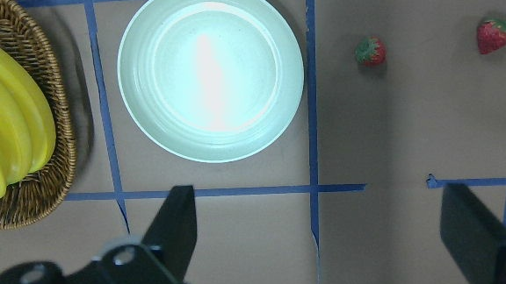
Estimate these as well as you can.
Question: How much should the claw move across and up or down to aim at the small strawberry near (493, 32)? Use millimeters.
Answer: 193 right, 48 up

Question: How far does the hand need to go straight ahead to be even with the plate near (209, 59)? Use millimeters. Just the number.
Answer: 297

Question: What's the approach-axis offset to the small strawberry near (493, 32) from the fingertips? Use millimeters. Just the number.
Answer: 282

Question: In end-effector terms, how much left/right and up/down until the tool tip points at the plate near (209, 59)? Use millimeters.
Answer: 104 left, 18 up

